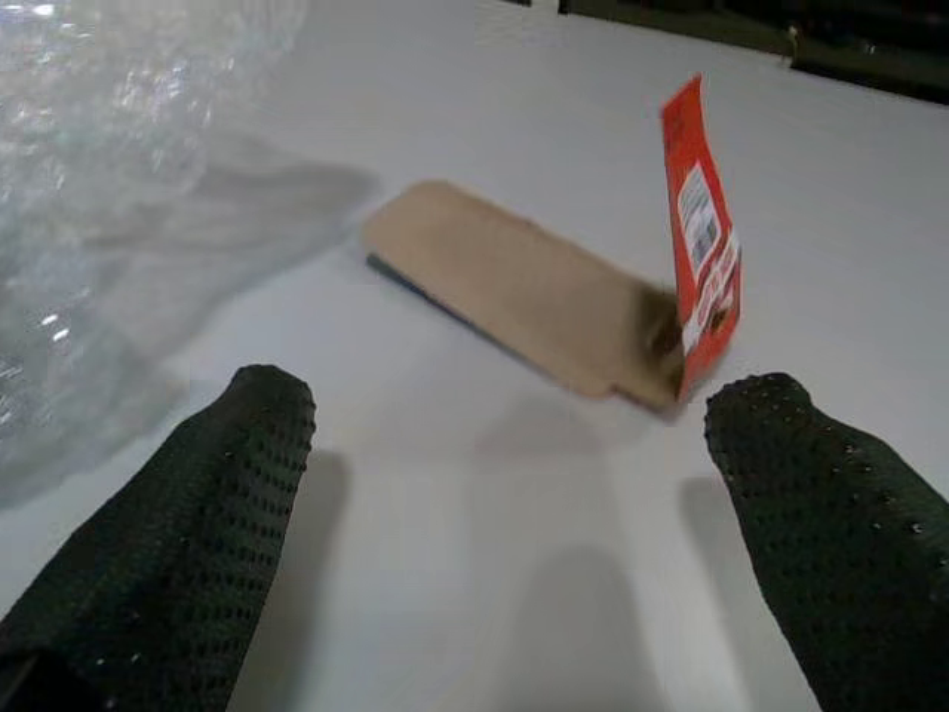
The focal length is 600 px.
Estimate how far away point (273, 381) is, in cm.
9.1
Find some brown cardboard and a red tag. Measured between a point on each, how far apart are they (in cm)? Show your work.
Brown cardboard: pixel (587, 322), depth ≈ 16.5 cm
Red tag: pixel (706, 248), depth ≈ 14.0 cm
Gap across the image ≈ 2.8 cm
Depth gap = 16.5 - 14.0 = 2.5 cm
Distance = sqrt(gap across the image^2 + depth gap^2) = sqrt(2.8^2 + 2.5^2) = 3.8 cm
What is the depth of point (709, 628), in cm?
10.5
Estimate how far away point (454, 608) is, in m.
0.100
